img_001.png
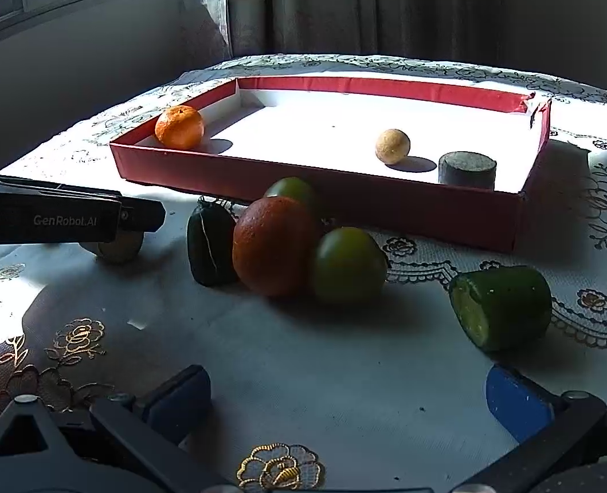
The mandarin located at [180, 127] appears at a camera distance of 35 cm.
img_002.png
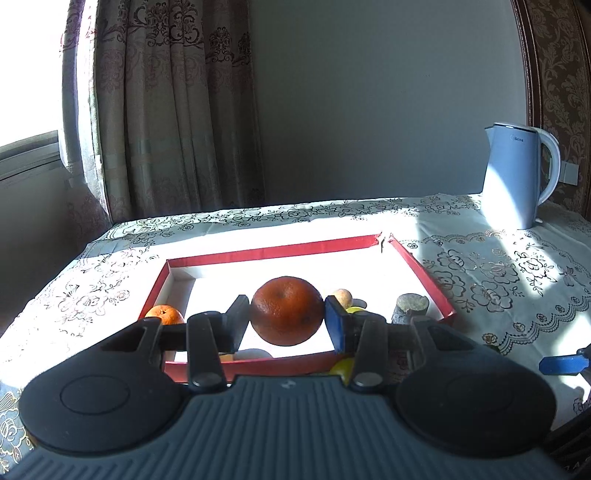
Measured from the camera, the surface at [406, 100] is 107 cm away.
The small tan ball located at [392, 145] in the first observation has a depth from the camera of 29 cm.
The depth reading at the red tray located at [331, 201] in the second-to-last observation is 24 cm.
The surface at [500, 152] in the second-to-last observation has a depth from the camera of 30 cm.
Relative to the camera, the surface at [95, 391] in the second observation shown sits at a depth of 5 cm.
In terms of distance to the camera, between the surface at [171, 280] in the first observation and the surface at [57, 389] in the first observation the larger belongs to the surface at [171, 280] in the first observation.
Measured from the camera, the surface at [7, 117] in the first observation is 76 cm away.
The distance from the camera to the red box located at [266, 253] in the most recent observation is 37 cm.
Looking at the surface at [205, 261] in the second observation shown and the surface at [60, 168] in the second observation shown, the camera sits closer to the surface at [205, 261] in the second observation shown.
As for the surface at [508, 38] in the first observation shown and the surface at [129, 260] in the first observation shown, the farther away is the surface at [508, 38] in the first observation shown.
